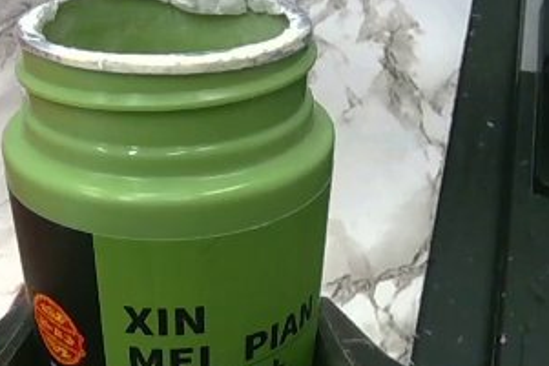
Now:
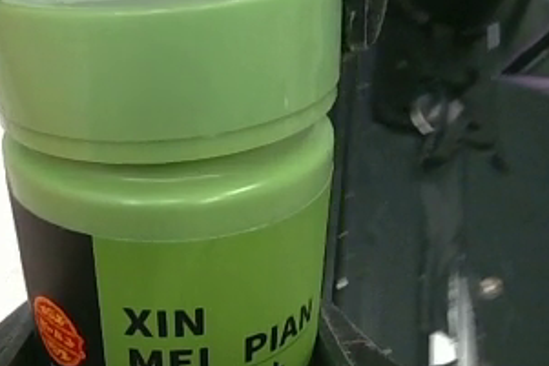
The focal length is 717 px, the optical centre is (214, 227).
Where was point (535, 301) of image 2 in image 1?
out of view
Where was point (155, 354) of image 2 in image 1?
moved
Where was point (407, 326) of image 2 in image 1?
out of view
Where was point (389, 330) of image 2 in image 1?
out of view
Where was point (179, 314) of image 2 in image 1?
moved
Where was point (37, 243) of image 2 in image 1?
on the gripper
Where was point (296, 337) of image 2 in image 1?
on the gripper
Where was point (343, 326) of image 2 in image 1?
on the gripper
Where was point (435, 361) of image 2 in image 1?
out of view
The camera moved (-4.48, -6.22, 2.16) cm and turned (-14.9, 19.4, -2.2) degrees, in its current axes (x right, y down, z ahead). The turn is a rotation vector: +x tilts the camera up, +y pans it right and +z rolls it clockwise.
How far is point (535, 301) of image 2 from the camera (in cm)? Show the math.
Match in image 1: out of view, so can't triangulate
Depth by eye ≈ 35.2 cm
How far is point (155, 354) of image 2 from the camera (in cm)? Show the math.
Match in image 1: it moved, so can't triangulate
Depth by eye ≈ 9.9 cm
